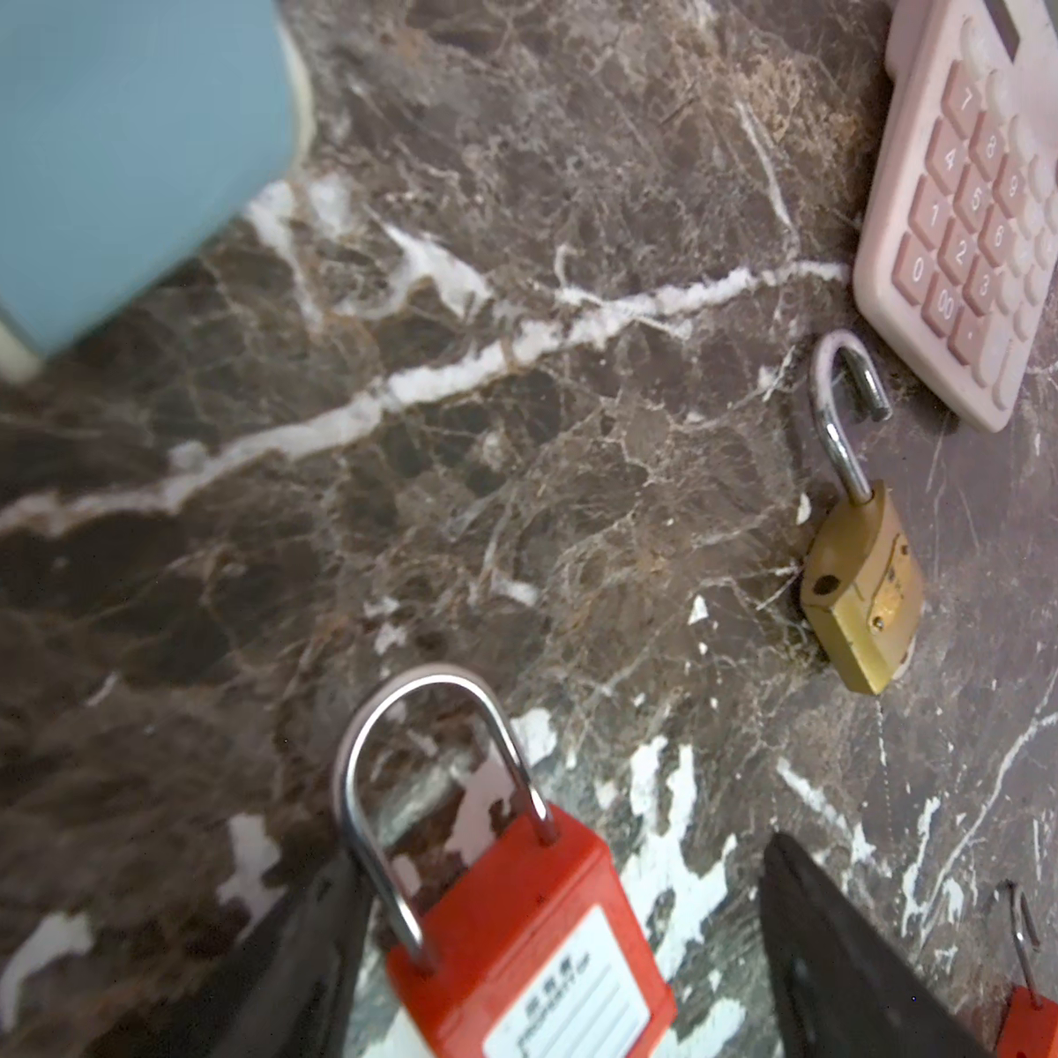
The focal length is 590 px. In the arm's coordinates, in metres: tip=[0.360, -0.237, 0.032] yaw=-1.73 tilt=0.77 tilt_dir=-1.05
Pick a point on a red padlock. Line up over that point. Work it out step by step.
Red padlock: pixel (531, 944)
Spot straight below the gripper: (477, 813)
Offset right in the image ≈ -0.002 m
Offset up in the image ≈ -0.012 m
Image right, in the arm's axes = (cos(yaw), sin(yaw)) = (cos(-1.73), sin(-1.73)) = (-0.159, -0.987)
Image up, in the arm's axes = (-sin(yaw), cos(yaw)) = (0.987, -0.159)
Move = offset right × image right + offset up × image up = -0.002 × (-0.159, -0.987) + (-0.012) × (0.987, -0.159) = (-0.012, 0.004) m
Goal = tip + move = (0.360, -0.237) + (-0.012, 0.004) = (0.348, -0.233) m
Length of the move = √((-0.012)² + 0.004²) = 0.013 m
Lined up before moving (within 0.02 m)? 0.013 < 0.02, so yes
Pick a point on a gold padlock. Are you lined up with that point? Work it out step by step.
Gold padlock: pixel (866, 587)
Spot straight below the gripper: (477, 813)
Offset right in the image ≈ 0.112 m
Offset up in the image ≈ 0.035 m
Image right, in the arm's axes = (cos(yaw), sin(yaw)) = (cos(-1.73), sin(-1.73)) = (-0.159, -0.987)
Image up, in the arm's axes = (-sin(yaw), cos(yaw)) = (0.987, -0.159)
Move = offset right × image right + offset up × image up = 0.112 × (-0.159, -0.987) + 0.035 × (0.987, -0.159) = (0.017, -0.116) m
Goal = tip + move = (0.360, -0.237) + (0.017, -0.116) = (0.377, -0.353) m
Length of the move = √(0.017² + (-0.116)²) = 0.117 m
Lined up (within 0.02 m)? 0.117 ≥ 0.02, so no
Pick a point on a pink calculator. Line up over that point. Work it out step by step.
Pink calculator: pixel (989, 201)
Spot straight below the gripper: (477, 813)
Offset right in the image ≈ 0.179 m
Offset up in the image ≈ 0.152 m
Image right, in the arm's axes = (cos(yaw), sin(yaw)) = (cos(-1.73), sin(-1.73)) = (-0.159, -0.987)
Image up, in the arm's axes = (-sin(yaw), cos(yaw)) = (0.987, -0.159)
Move = offset right × image right + offset up × image up = 0.179 × (-0.159, -0.987) + 0.152 × (0.987, -0.159) = (0.122, -0.201) m
Goal = tip + move = (0.360, -0.237) + (0.122, -0.201) = (0.482, -0.438) m
Length of the move = √(0.122² + (-0.201)²) = 0.235 m
Lined up before moving (within 0.02 m)? 0.235 ≥ 0.02, so no
